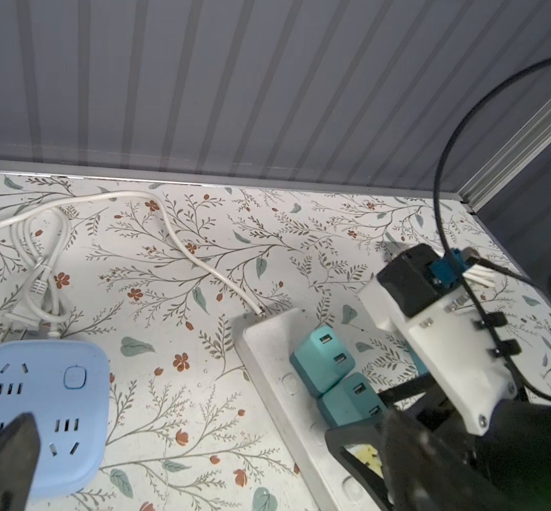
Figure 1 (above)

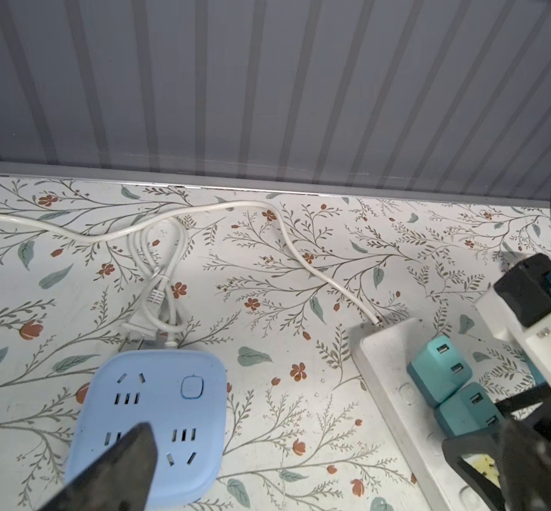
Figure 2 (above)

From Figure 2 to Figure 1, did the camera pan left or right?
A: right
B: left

A

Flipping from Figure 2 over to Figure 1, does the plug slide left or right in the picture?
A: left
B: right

A

